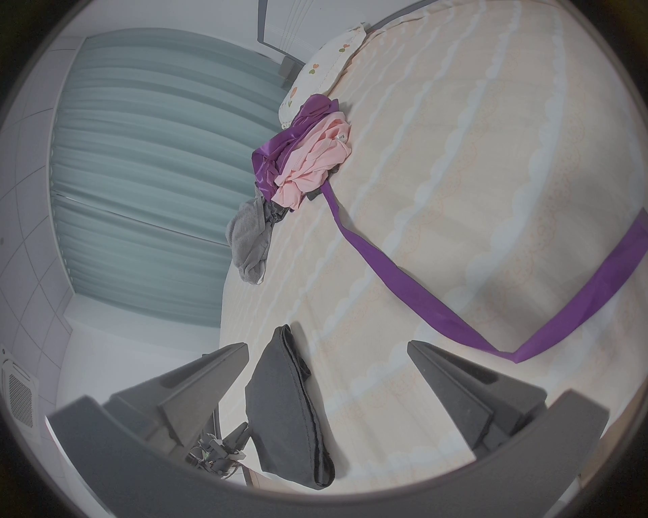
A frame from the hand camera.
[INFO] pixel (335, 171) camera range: 10.8in
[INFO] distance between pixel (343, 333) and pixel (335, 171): 9.7in
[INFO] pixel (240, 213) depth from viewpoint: 18.6in
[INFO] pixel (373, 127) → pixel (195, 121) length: 60.3in
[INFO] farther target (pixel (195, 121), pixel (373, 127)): pixel (195, 121)
